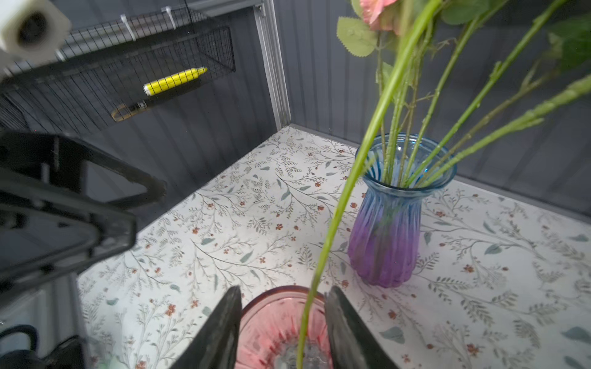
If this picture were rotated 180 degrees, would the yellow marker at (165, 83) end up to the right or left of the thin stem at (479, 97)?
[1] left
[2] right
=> [2] right
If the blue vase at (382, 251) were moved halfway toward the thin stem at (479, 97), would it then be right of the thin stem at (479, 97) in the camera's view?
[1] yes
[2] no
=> [2] no
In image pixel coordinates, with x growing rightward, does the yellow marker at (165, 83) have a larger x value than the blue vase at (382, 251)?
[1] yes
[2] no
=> [2] no
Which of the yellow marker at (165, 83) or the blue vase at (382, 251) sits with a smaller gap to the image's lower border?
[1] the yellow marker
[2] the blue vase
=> [2] the blue vase
